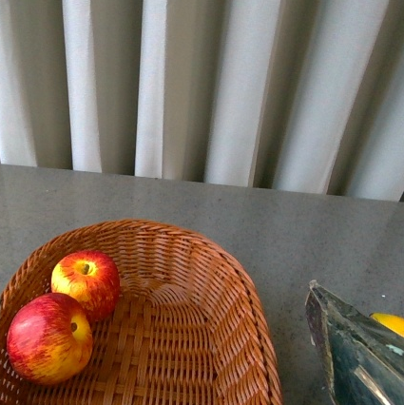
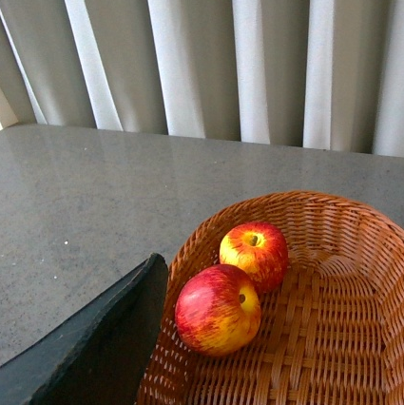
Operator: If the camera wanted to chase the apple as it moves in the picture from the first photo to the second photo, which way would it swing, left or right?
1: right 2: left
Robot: 1
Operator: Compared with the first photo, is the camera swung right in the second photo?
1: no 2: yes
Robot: 1
